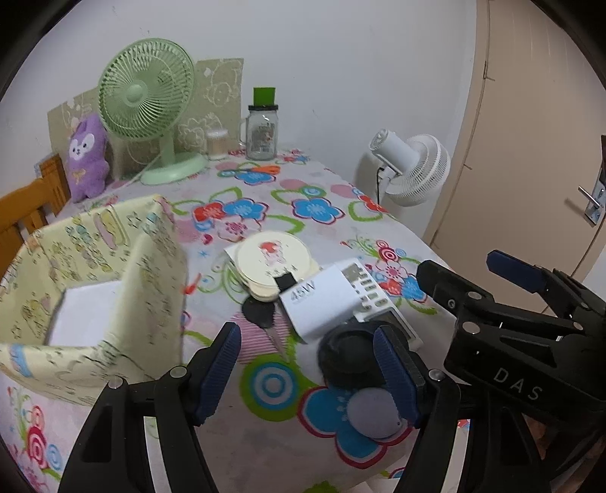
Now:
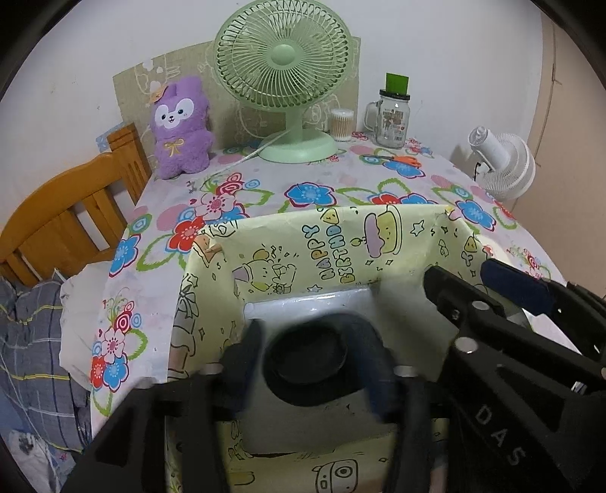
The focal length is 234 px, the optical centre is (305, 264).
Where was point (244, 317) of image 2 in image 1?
[62, 297]
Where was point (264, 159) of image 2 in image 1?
[141, 183]
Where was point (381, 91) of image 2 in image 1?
[250, 106]
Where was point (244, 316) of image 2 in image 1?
[61, 297]
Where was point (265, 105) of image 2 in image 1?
[132, 137]
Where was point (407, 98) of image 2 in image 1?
[275, 107]
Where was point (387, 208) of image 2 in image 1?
[107, 207]
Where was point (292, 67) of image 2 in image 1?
[143, 102]
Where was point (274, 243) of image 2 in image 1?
[58, 240]
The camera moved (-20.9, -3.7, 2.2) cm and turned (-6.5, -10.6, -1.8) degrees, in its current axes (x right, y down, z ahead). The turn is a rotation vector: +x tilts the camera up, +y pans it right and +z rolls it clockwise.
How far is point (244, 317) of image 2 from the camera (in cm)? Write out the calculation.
Same point in image 1: (62, 297)
Lens distortion: too large to triangulate
Estimated depth: about 19.5 cm
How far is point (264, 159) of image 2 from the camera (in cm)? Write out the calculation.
Same point in image 1: (141, 183)
Lens distortion: too large to triangulate
Estimated depth: about 43.2 cm
